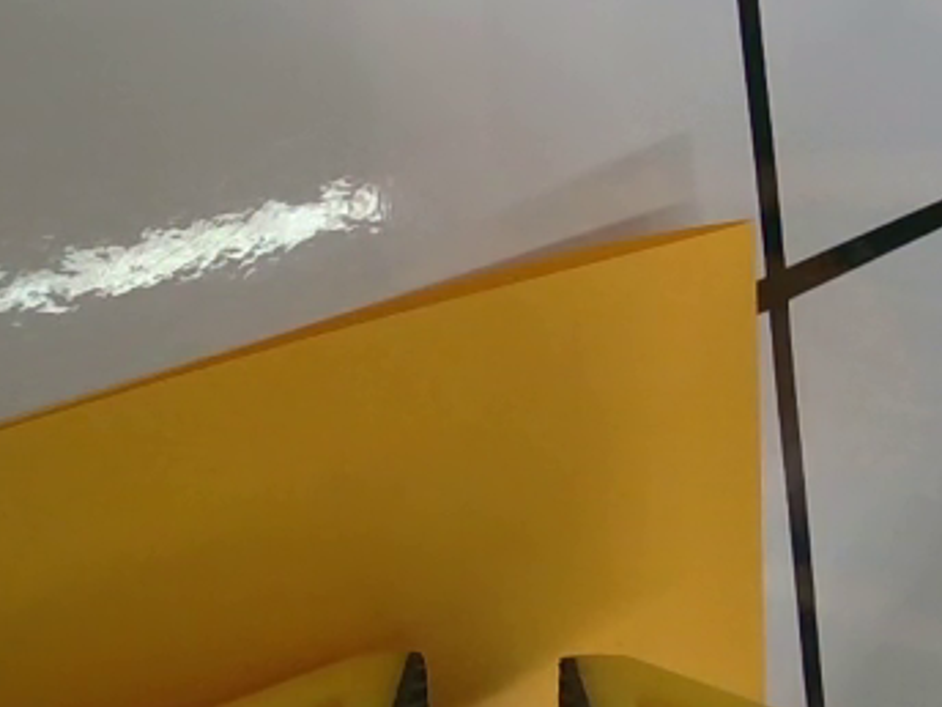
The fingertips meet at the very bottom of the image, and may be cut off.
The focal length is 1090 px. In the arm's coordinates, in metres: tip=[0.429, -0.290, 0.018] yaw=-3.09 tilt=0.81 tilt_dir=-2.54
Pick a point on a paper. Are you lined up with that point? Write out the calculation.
Paper: at (294, 497)
Going straight down, the gripper lands at: (460, 686)
Gap right in the image: about -0.017 m
Gap up in the image: about 0.020 m
Image right, in the arm's axes = (cos(yaw), sin(yaw)) = (cos(-3.09), sin(-3.09)) = (-0.999, -0.052)
Image up, in the arm's axes = (-sin(yaw), cos(yaw)) = (0.052, -0.999)
Move = gap right * image right + gap up * image up = -0.017 * (-0.999, -0.052) + 0.020 * (0.052, -0.999) = (0.018, -0.019) m
Target = tip + move = (0.429, -0.290) + (0.018, -0.019) = (0.447, -0.309) m
Distance to move = sqrt(0.018^2 + (-0.019)^2) = 0.026 m
Lined up (within 0.02 m)? 0.026 >= 0.02, so no
